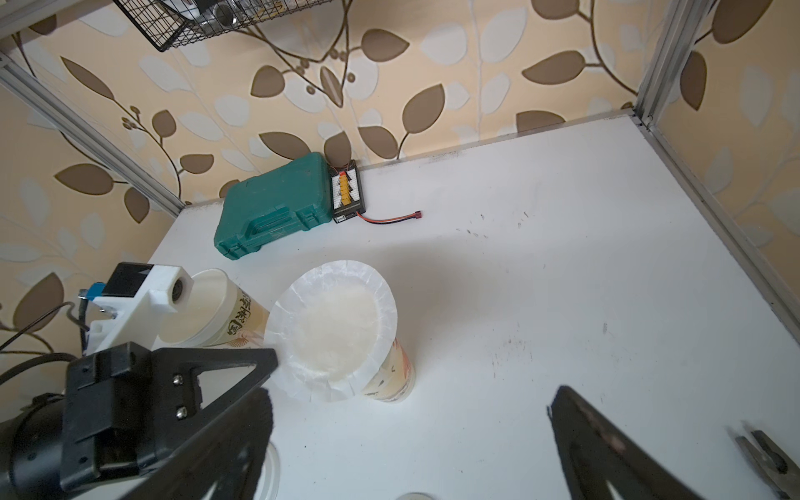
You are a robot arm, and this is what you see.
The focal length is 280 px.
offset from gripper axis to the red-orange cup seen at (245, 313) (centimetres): left 20.0 / down 13.5
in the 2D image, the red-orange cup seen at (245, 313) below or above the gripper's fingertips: above
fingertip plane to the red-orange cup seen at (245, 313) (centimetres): 20.7
